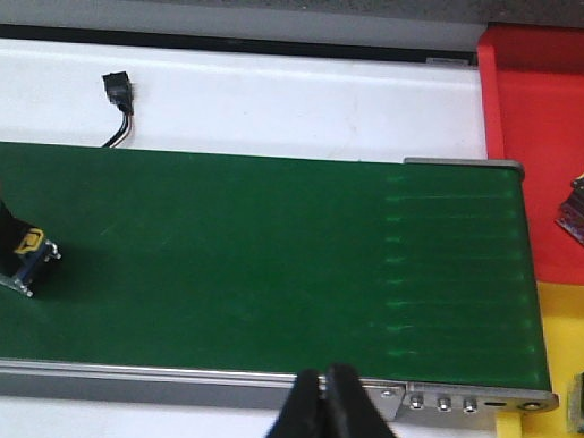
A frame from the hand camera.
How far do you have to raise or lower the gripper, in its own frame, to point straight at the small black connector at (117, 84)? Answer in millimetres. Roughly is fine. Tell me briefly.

Jog 42 mm up.

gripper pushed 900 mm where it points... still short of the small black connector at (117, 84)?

no

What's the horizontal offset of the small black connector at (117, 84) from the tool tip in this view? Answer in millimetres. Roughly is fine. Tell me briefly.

Maybe 180 mm to the left.

